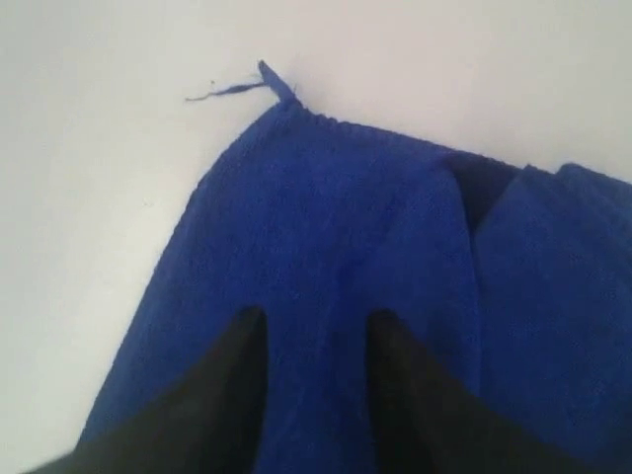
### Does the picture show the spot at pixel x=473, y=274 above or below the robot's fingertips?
Above.

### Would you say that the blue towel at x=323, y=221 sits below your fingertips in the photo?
No.

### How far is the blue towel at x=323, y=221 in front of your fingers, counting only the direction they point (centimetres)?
5.8cm.

